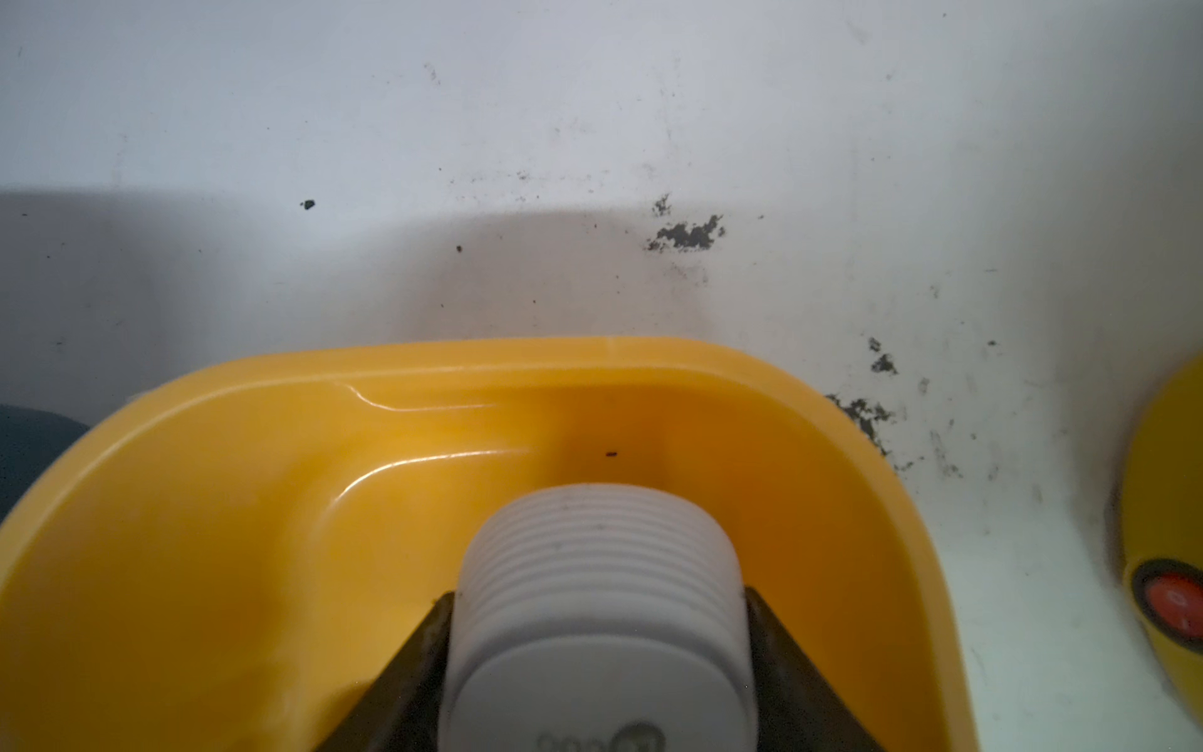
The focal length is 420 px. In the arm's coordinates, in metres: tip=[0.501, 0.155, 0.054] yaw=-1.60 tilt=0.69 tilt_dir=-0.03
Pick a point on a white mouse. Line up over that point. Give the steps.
White mouse: pixel (598, 573)
Going straight down, the gripper lands at: (600, 611)
Error right in the picture ~ 0.000 m
Error up in the picture ~ 0.013 m
Picture right, in the arm's axes = (cos(yaw), sin(yaw)) = (cos(-1.60), sin(-1.60)) = (-0.029, -1.000)
Picture up, in the arm's axes = (-sin(yaw), cos(yaw)) = (1.000, -0.029)
Move = error right * picture right + error up * picture up = 0.000 * (-0.029, -1.000) + 0.013 * (1.000, -0.029) = (0.013, 0.000) m
Goal = tip + move = (0.501, 0.155) + (0.013, 0.000) = (0.514, 0.155) m
Distance to move = sqrt(0.013**2 + 0.000**2) = 0.013 m
Lined up before moving (within 0.02 m)? 0.013 < 0.02, so yes
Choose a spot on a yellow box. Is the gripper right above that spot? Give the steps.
Yellow box: pixel (391, 364)
Going straight down, the gripper lands at: (600, 611)
Error right in the picture ~ -0.038 m
Error up in the picture ~ 0.046 m
Picture right, in the arm's axes = (cos(yaw), sin(yaw)) = (cos(-1.60), sin(-1.60)) = (-0.029, -1.000)
Picture up, in the arm's axes = (-sin(yaw), cos(yaw)) = (1.000, -0.029)
Move = error right * picture right + error up * picture up = -0.038 * (-0.029, -1.000) + 0.046 * (1.000, -0.029) = (0.047, 0.037) m
Goal = tip + move = (0.501, 0.155) + (0.047, 0.037) = (0.548, 0.192) m
Distance to move = sqrt(0.047**2 + 0.037**2) = 0.060 m
Lined up (within 0.02 m)? 0.060 >= 0.02, so no
